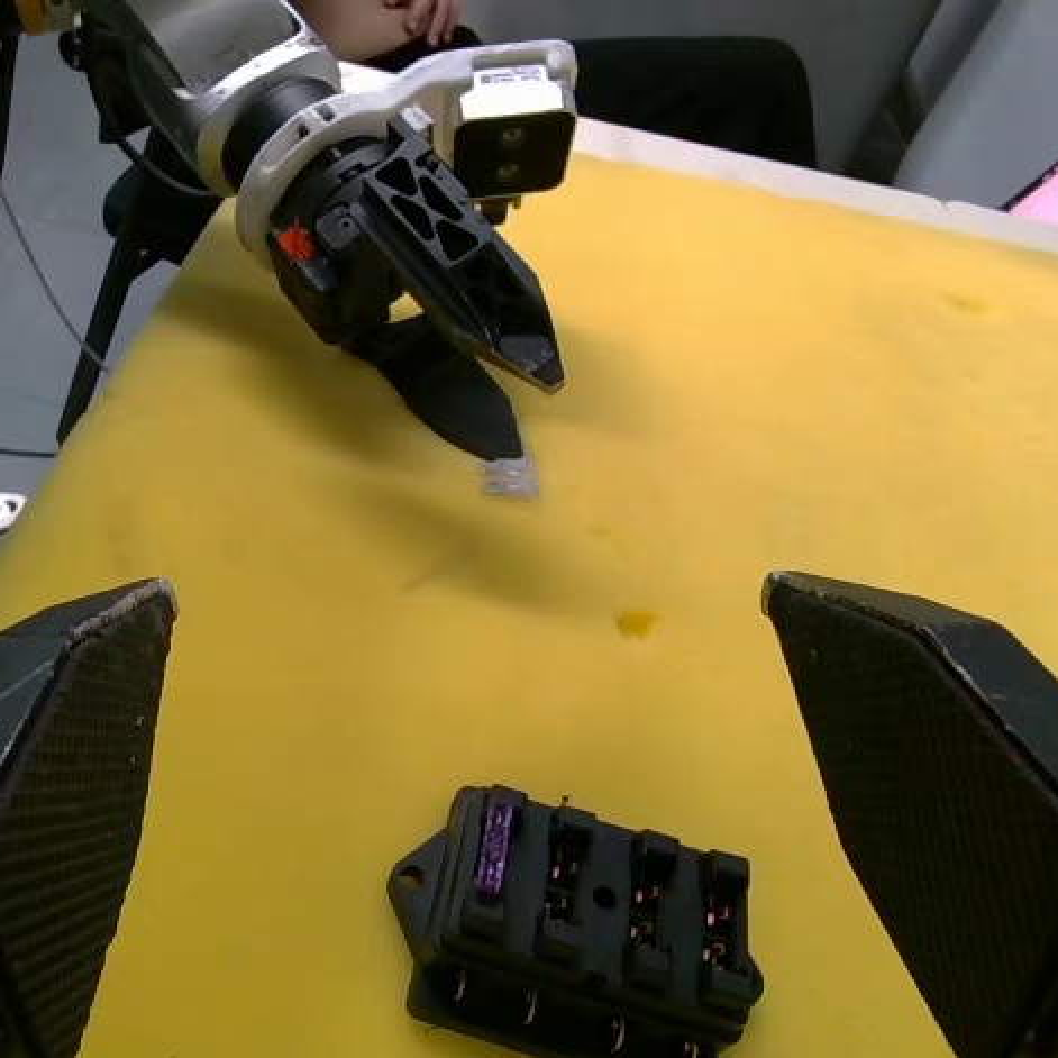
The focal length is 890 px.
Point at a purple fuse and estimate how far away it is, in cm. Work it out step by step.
Position in the image: (497, 814)
Endpoints: (485, 899), (502, 802)
Size in the image = sqrt((502 - 485)^2 + (899 - 802)^2) = 98 px
True size ≈ 1.9 cm
Depth = focal length * true size / size in the image = 890 * 1.9 / 98 = 17.3 cm
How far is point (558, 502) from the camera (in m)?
0.286
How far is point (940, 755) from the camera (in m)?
0.072
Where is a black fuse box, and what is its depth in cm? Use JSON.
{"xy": [578, 942], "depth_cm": 16.0}
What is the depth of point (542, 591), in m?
0.259
